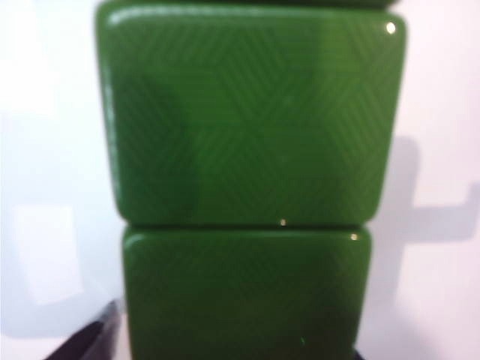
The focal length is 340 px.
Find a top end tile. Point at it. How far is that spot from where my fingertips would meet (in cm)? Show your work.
Where the fingertips would meet: pixel (213, 317), depth ≈ 9.5 cm
Top end tile: pixel (247, 120), depth ≈ 5.1 cm
Forward = object depth - fingertip depth = 5.1 - 9.5 = -4.4 cm
Right of the fingertips ≈ 0.9 cm
Down from the fingertips ≈ -4.7 cm
Distance = sqrt(forward^2 + right^2 + down^2) = sqrt((-4.4)^2 + 0.9^2 + (-4.7)^2) = 6.5 cm
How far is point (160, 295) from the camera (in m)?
0.062
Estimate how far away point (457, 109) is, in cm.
9.8
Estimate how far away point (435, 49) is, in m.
0.092
